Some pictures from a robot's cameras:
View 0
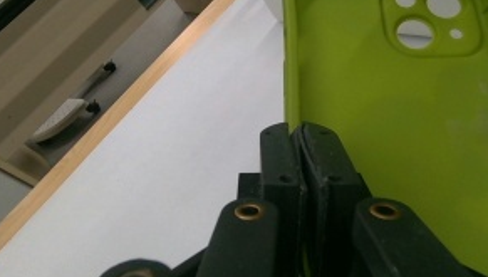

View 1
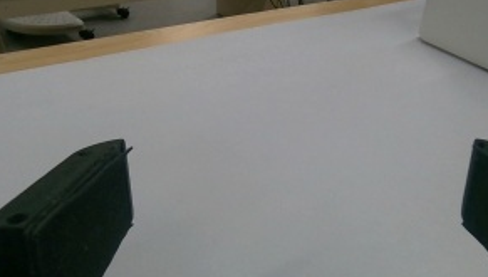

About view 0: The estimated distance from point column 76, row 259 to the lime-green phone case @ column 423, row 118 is thirteen inches.
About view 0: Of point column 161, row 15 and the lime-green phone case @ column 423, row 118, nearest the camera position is the lime-green phone case @ column 423, row 118.
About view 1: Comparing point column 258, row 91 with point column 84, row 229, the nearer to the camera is point column 84, row 229.
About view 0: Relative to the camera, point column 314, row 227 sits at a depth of three inches.
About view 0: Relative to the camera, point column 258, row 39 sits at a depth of sixteen inches.
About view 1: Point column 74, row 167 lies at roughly three inches from the camera.
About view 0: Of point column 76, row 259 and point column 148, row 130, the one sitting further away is point column 148, row 130.
